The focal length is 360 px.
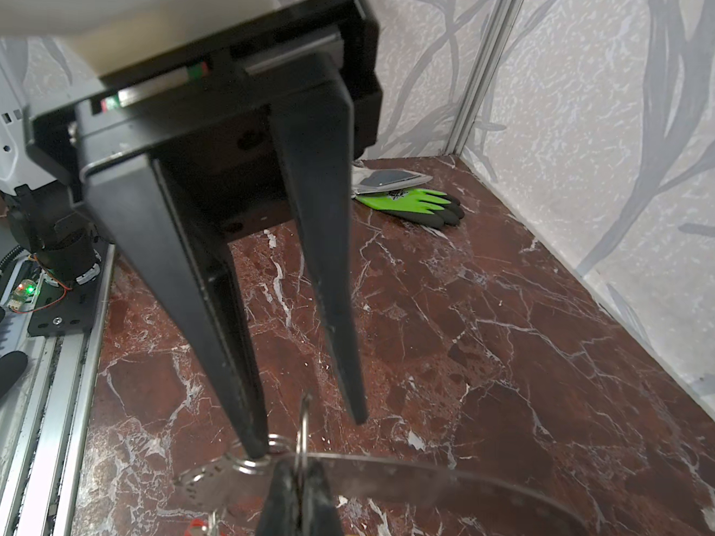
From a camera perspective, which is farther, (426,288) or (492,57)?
(492,57)

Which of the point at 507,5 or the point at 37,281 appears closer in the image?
the point at 37,281

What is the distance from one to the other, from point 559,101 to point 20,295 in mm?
876

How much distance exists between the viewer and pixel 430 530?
0.354 metres

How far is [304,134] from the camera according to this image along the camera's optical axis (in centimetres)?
9.0

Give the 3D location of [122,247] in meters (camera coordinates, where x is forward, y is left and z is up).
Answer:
(0.082, 0.059, 0.005)

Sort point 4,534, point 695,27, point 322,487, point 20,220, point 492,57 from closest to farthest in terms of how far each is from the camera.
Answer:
1. point 322,487
2. point 4,534
3. point 20,220
4. point 695,27
5. point 492,57

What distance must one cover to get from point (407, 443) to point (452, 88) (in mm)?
709

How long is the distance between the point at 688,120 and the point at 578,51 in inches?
7.84

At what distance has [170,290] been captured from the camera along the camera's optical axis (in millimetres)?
85

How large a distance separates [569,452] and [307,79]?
1.586ft

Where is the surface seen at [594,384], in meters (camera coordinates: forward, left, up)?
(0.517, -0.288, -0.136)

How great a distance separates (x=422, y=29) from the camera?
73.7cm

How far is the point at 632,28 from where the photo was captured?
0.592 m

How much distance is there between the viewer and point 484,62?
80.5 cm

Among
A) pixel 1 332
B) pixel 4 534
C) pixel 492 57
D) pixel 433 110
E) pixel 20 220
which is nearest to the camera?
pixel 4 534

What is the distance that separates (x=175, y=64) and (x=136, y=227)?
45 millimetres

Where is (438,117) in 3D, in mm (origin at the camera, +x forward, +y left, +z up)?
(879, -173, 320)

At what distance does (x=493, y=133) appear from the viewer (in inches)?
33.10

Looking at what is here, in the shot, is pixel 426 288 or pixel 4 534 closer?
pixel 4 534

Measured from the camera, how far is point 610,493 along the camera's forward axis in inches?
16.65

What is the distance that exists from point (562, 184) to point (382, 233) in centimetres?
32.9

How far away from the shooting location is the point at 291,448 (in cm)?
37.1
